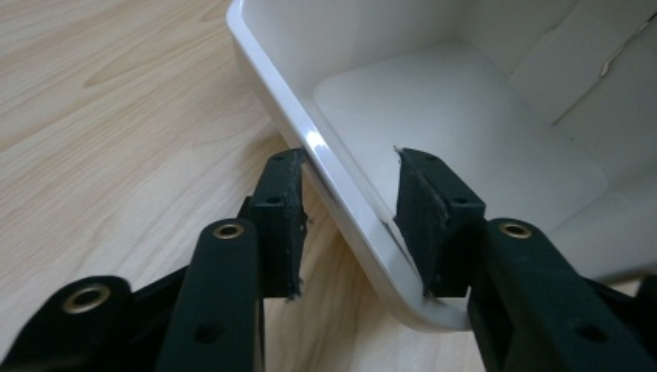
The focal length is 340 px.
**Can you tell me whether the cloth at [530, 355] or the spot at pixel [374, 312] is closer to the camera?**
I can't find the cloth in this picture.

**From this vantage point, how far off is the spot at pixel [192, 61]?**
about 7.3 in

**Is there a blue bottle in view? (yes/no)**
no

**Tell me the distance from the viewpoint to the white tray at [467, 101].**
about 7.6 in

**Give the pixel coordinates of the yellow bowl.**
This photo doesn't show any yellow bowl.

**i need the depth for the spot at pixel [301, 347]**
about 4.7 in

